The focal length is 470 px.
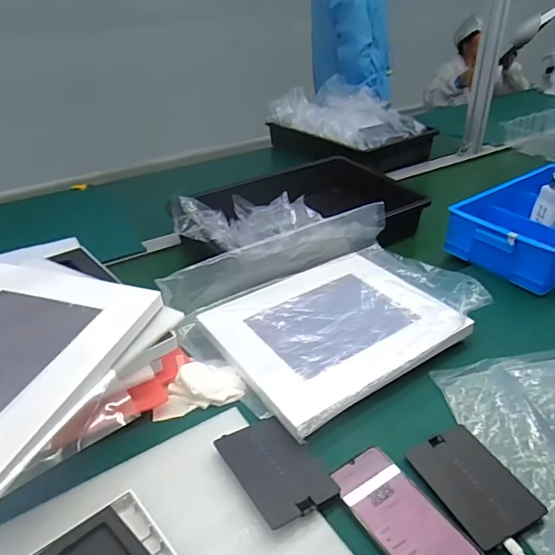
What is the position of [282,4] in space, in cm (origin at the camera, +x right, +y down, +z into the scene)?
(1.8, -97.8, 172.2)

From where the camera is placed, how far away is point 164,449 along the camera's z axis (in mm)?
518

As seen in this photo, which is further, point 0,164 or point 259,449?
point 0,164

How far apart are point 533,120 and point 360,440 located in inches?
48.06

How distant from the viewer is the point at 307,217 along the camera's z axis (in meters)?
0.79

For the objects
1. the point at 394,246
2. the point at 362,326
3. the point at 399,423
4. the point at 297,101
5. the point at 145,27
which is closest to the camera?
the point at 399,423

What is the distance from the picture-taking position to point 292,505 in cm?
44.9

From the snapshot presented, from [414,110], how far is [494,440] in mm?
1984

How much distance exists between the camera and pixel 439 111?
6.838ft

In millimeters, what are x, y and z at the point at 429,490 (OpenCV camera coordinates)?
(151, 213, 467)

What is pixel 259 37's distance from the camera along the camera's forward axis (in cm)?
177.2

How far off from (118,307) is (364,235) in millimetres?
423

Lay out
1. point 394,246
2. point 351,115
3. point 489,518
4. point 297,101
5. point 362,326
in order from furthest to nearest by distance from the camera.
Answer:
point 297,101 → point 351,115 → point 394,246 → point 362,326 → point 489,518

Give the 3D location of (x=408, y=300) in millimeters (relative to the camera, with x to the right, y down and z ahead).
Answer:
(190, 34, 683)

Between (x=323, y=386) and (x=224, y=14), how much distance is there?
1.59 metres

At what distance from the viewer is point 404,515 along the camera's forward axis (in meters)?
0.45

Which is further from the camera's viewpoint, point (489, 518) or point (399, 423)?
point (399, 423)

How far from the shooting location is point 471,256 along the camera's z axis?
0.80 metres

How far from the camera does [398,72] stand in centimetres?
246.3

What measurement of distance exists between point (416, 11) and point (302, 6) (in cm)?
87.0

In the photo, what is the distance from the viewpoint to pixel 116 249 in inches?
51.21

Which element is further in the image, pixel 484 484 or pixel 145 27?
pixel 145 27

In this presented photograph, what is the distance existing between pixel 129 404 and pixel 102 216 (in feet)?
3.03
